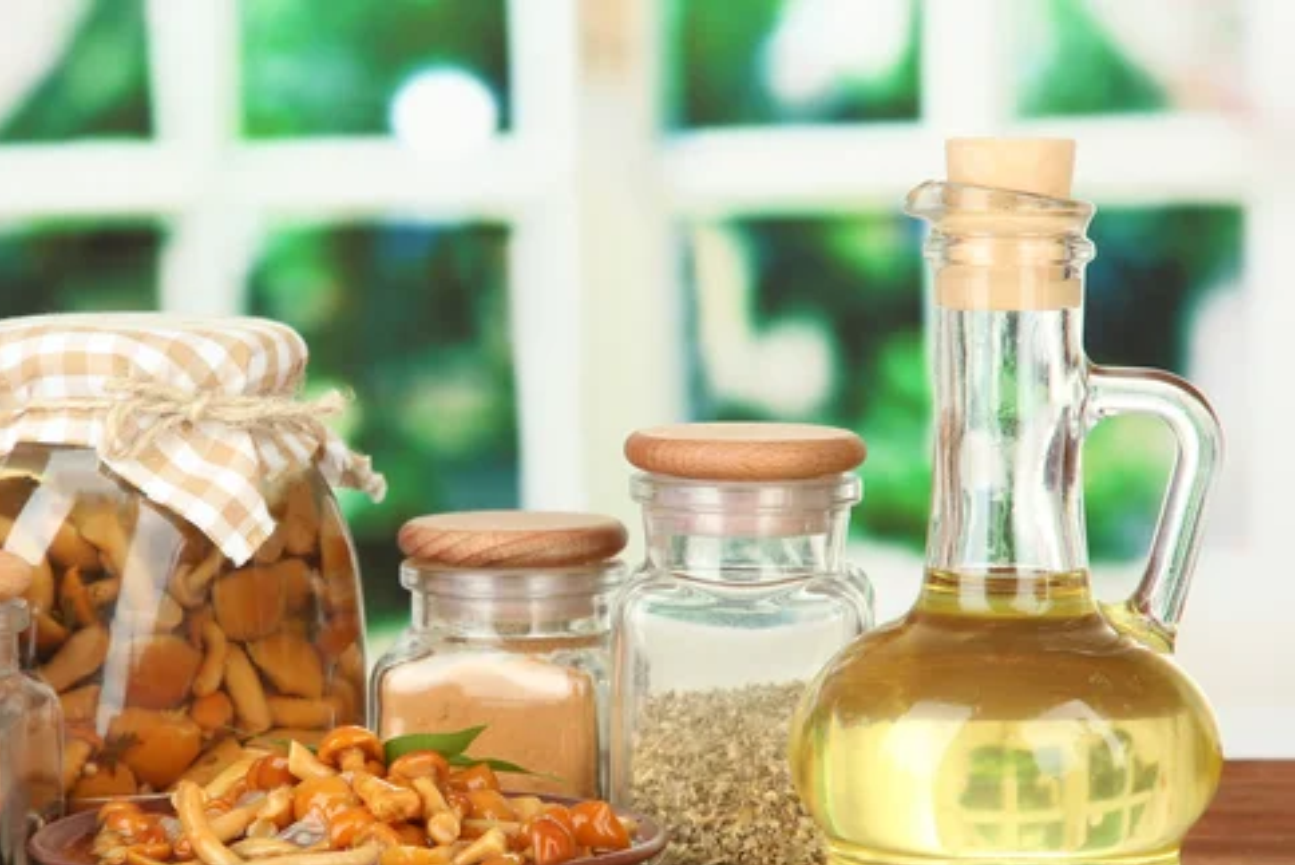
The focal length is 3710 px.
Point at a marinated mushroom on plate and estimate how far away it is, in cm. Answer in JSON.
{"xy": [354, 818], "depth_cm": 96.3}
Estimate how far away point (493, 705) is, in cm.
105.4
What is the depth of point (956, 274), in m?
0.956
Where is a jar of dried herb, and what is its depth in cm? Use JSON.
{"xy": [729, 638], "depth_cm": 102.7}
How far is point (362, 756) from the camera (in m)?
1.004
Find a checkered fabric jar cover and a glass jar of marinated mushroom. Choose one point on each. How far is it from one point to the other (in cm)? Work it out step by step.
Checkered fabric jar cover: at (143, 416), depth ≈ 106.5 cm
Glass jar of marinated mushroom: at (161, 536), depth ≈ 105.9 cm
Difference in the image plane ≈ 3.5 cm
Depth difference = 106.5 - 105.9 = 0.6 cm
Total distance = √(difference in the image plane² + depth difference²) = √(3.5² + 0.6²) = 3.6 cm
